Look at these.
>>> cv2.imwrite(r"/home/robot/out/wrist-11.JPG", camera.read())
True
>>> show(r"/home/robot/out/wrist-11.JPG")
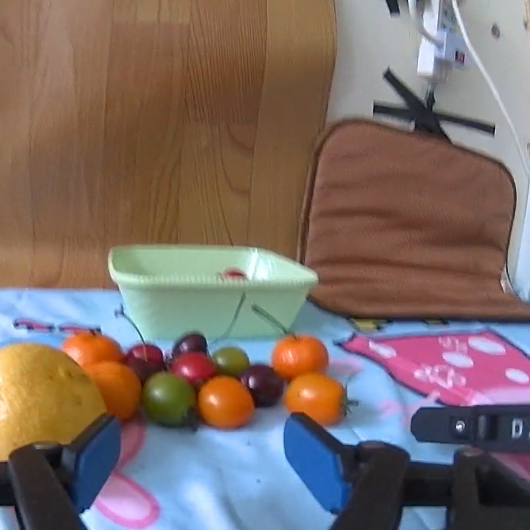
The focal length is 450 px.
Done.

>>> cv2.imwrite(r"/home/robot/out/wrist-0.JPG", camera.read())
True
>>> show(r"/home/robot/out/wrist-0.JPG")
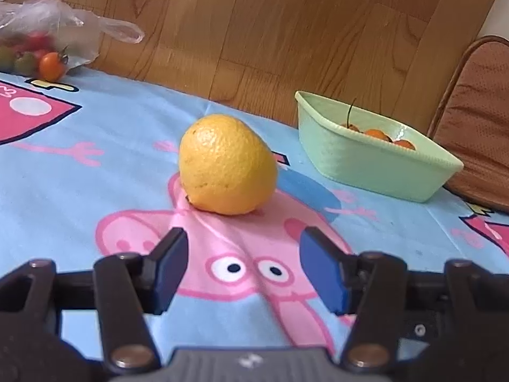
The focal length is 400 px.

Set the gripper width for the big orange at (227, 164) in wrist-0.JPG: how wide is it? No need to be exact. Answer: Around 6 cm
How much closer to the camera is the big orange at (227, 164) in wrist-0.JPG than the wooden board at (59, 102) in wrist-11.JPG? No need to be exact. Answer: 23 cm
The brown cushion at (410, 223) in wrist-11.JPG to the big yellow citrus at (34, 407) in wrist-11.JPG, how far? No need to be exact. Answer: Around 56 cm
